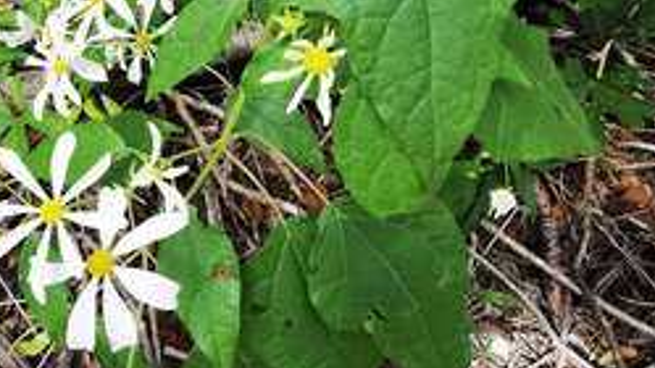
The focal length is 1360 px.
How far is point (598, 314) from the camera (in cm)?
50.0
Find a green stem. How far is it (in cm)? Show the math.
Location: (219, 143)
Opposite edges: (190, 198), (243, 90)
Span in the image = sqrt((243 - 190)^2 + (198 - 90)^2) = 120 px
Real span: about 3.2 cm
Depth = focal length * real span / span in the image = 1360 * 3.2 / 120 = 36.3 cm
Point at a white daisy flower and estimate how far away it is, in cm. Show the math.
Location: (46, 203)
Opposite edges: (32, 287), (74, 138)
Span in the image = sqrt((74 - 32)^2 + (287 - 138)^2) = 155 px
Real span: about 4.3 cm
Depth = focal length * real span / span in the image = 1360 * 4.3 / 155 = 37.7 cm
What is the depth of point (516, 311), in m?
0.503
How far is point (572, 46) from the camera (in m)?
0.511
